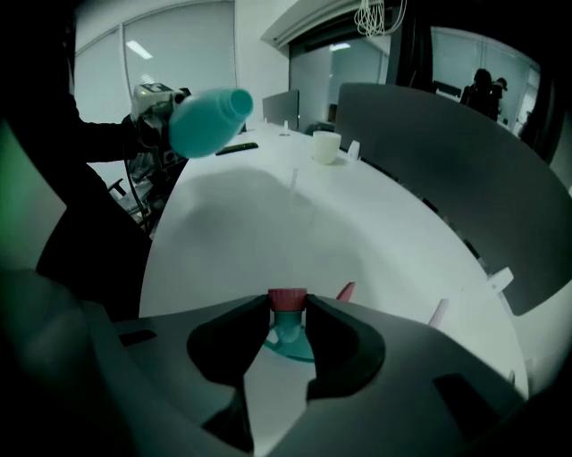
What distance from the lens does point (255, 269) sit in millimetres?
157

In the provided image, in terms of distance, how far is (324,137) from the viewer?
12.15 inches

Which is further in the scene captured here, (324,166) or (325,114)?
(325,114)

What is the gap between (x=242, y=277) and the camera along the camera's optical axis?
0.493 feet

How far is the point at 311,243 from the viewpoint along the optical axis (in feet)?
0.603

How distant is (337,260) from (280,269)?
74 millimetres

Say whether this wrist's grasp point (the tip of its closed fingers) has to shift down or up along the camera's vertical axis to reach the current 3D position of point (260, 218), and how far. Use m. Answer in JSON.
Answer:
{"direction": "up", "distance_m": 0.072}

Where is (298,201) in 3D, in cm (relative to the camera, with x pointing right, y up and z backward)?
(1.9, 5.3, -24.6)

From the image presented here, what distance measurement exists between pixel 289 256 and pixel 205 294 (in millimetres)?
111

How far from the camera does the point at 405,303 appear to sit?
0.122 meters

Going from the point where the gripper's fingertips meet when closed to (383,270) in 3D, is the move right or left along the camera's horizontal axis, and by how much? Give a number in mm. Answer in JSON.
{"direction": "right", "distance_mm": 135}

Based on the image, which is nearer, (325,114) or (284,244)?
(284,244)

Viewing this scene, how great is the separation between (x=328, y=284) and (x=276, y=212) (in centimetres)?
13.7

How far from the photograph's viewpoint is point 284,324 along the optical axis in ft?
0.311

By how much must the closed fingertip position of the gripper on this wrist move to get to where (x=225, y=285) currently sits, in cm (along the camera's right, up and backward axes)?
(-6.5, -1.1, -3.6)

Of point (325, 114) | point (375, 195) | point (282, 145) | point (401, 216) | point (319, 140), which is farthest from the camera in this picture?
point (325, 114)

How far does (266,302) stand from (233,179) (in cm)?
29.7

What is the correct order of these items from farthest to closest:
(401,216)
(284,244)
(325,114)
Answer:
(325,114) → (401,216) → (284,244)

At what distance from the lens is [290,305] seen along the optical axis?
96mm

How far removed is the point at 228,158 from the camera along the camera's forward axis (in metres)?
0.412

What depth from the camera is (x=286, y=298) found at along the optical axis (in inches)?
3.84

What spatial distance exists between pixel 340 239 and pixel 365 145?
0.387 meters

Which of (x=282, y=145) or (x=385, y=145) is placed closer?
(x=385, y=145)

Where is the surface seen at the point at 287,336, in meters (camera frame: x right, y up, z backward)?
(0.000, -0.088, -0.095)

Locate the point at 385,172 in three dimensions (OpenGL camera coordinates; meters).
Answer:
(0.310, 0.182, -0.354)

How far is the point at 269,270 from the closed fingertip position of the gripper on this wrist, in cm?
5.2

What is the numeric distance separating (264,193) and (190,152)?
0.155 m
